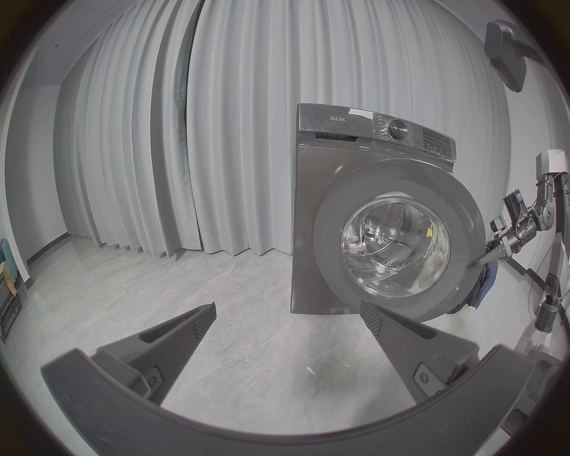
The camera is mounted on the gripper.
1. Can you measure point x=280, y=272 to point x=327, y=121?
(A) 86 centimetres
(B) 151 centimetres
(A)
2. How far is point x=296, y=333 from where the picture was taken?
(A) 31 centimetres
(B) 59 centimetres
(B)
3. As seen in the photo, which lies farther from the camera: point x=398, y=261 or point x=327, y=121?
(A) point x=398, y=261
(B) point x=327, y=121
(A)
4. How far away does point x=215, y=233 sit from the point where this was shot?
(A) 345 centimetres
(B) 110 centimetres
(C) 62 centimetres
(D) 195 centimetres
(B)
5. Find the real distance, not the image one, between point x=225, y=135 and point x=215, y=233.
(A) 68 centimetres
(B) 119 centimetres
(A)
6. What depth would a depth sensor at the camera report for point x=354, y=338?
(A) 120 centimetres
(B) 55 centimetres
(B)
